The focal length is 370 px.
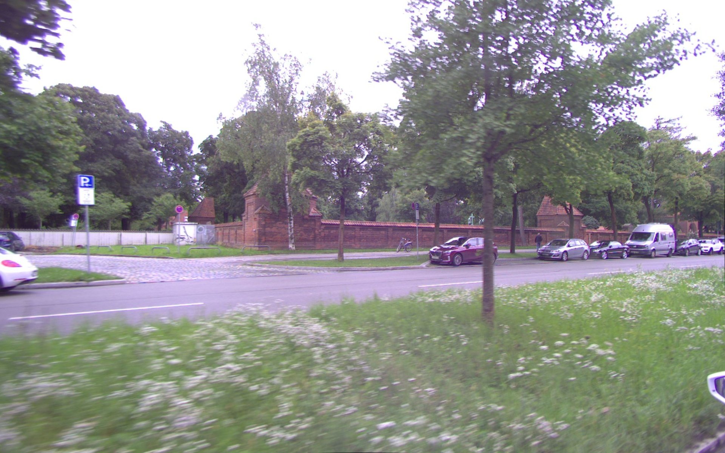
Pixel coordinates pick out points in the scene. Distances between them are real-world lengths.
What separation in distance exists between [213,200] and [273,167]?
165 feet

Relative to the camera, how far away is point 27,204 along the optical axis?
37.2 metres

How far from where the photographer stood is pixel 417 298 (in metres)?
6.57

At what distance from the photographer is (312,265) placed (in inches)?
673

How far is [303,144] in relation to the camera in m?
16.8

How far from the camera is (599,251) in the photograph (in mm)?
28030

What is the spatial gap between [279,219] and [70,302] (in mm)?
17838

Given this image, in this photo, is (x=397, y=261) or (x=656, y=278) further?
(x=397, y=261)

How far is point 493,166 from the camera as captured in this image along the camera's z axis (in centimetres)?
531

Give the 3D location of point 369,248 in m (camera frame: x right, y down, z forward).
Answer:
(0.30, 1.40, 27.85)

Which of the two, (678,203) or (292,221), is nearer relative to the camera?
(292,221)

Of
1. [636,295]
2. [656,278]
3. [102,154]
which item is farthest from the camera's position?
[102,154]

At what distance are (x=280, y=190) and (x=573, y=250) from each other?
2080 cm

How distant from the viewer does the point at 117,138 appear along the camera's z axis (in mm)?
50837

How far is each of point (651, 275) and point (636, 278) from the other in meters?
0.65

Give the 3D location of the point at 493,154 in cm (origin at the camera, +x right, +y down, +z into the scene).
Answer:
(176, -98, 510)

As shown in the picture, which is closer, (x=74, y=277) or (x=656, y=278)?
(x=656, y=278)

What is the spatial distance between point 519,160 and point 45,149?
15.2m

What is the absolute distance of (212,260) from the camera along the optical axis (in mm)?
19723

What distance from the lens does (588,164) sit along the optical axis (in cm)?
486

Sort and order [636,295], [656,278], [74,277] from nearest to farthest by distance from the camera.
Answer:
[636,295] < [656,278] < [74,277]

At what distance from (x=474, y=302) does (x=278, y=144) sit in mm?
18277

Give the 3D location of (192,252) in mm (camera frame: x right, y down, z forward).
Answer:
(-10220, 1336, 21908)
